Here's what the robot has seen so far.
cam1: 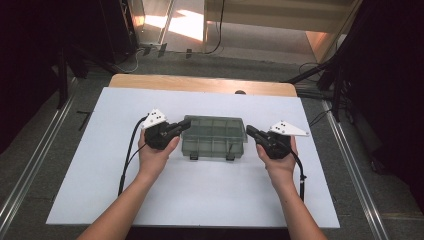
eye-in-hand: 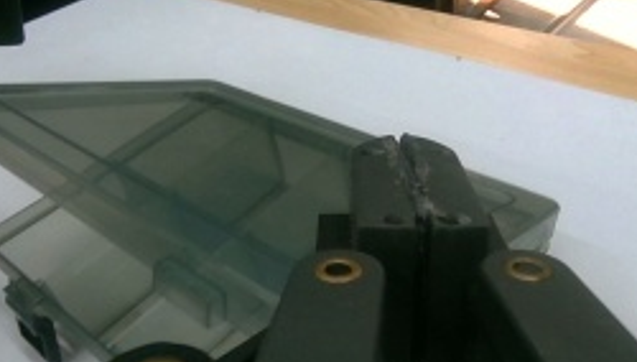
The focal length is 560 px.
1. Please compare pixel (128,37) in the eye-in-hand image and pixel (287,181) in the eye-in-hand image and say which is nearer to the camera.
Pixel (287,181) in the eye-in-hand image.
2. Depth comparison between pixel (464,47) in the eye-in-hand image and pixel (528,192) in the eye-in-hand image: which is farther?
Pixel (464,47) in the eye-in-hand image.
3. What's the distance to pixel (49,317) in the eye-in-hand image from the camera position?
About 22.0 centimeters.
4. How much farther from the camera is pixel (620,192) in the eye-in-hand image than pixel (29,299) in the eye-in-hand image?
About 4.4 centimeters.
